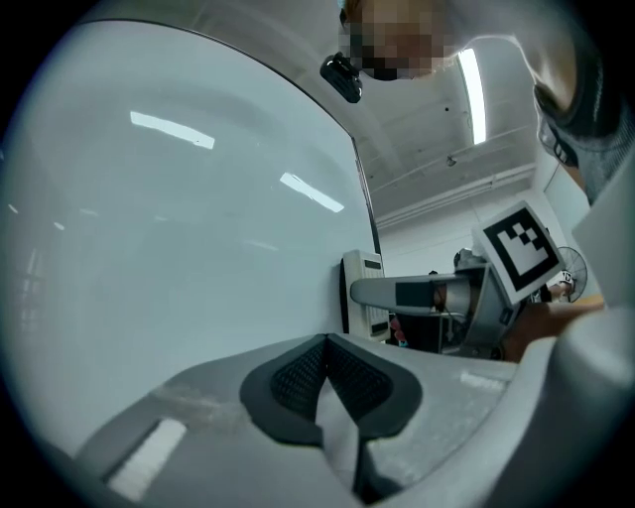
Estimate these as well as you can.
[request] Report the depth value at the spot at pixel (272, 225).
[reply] around 162 mm
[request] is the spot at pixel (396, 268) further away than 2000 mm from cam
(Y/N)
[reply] Y
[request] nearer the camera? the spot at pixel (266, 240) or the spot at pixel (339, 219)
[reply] the spot at pixel (266, 240)
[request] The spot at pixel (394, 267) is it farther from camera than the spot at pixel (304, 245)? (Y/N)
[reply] Y
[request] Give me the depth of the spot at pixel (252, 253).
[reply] around 140 mm
